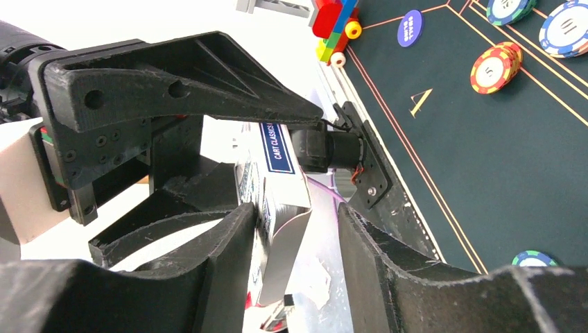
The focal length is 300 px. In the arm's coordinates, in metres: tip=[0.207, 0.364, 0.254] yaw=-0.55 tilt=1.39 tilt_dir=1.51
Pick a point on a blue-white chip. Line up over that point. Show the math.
Blue-white chip: pixel (530, 258)
Going straight down, the gripper lands at: (580, 230)
Error right in the image ≈ -0.038 m
Error up in the image ≈ -0.023 m
Image right, in the arm's axes = (cos(yaw), sin(yaw)) = (cos(-0.55), sin(-0.55)) = (0.853, -0.523)
Image up, in the arm's axes = (-sin(yaw), cos(yaw)) = (0.523, 0.853)
Move = error right * image right + error up * image up = -0.038 * (0.853, -0.523) + (-0.023) * (0.523, 0.853) = (-0.044, 0.000) m
New position = tip + move = (0.207, 0.364) + (-0.044, 0.000) = (0.163, 0.364) m
Length of the move = sqrt((-0.044)^2 + 0.000^2) = 0.044 m
Lined up to begin with (within 0.02 m)? 0.044 >= 0.02, so no
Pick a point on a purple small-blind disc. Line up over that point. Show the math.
Purple small-blind disc: pixel (411, 23)
Going straight down, the gripper lands at: (580, 230)
Error right in the image ≈ -0.129 m
Error up in the image ≈ 0.282 m
Image right, in the arm's axes = (cos(yaw), sin(yaw)) = (cos(-0.55), sin(-0.55)) = (0.853, -0.523)
Image up, in the arm's axes = (-sin(yaw), cos(yaw)) = (0.523, 0.853)
Move = error right * image right + error up * image up = -0.129 * (0.853, -0.523) + 0.282 * (0.523, 0.853) = (0.037, 0.308) m
New position = tip + move = (0.207, 0.364) + (0.037, 0.308) = (0.244, 0.672) m
Length of the move = sqrt(0.037^2 + 0.308^2) = 0.310 m
Lined up to begin with (within 0.02 m)? 0.310 >= 0.02, so no
